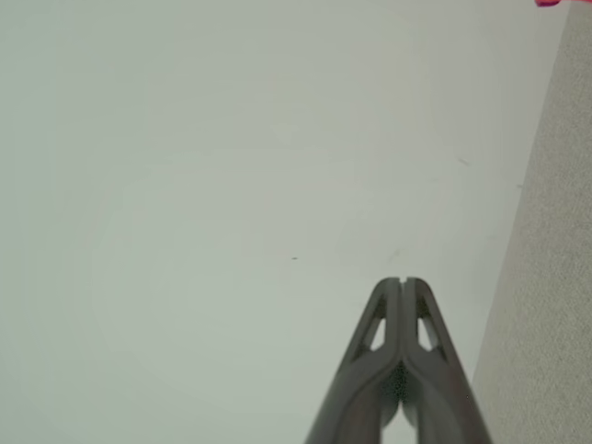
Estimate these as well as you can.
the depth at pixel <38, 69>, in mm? around 572mm
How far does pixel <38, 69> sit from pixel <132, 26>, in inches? around 5in
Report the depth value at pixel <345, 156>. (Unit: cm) around 50cm
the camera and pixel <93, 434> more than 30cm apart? yep
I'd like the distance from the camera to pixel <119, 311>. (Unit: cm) around 62cm
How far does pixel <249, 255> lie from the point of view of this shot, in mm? around 553mm
